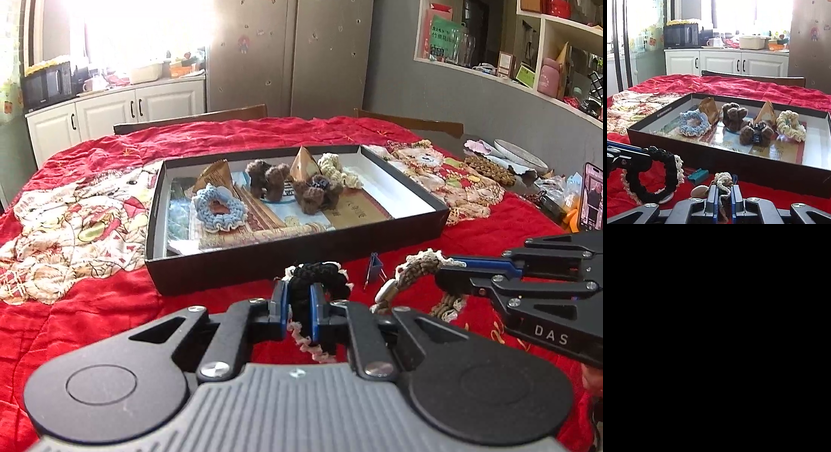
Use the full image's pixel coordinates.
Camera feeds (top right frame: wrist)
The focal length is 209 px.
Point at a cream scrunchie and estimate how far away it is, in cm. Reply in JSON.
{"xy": [791, 124], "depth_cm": 37.0}
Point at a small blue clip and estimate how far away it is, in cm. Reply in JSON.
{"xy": [698, 176], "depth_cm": 27.0}
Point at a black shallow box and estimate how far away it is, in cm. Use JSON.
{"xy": [782, 176], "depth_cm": 24.2}
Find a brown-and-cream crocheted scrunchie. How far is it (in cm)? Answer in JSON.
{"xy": [723, 183], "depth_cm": 14.8}
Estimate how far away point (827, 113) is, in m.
0.39
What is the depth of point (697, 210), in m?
0.09
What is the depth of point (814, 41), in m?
1.23
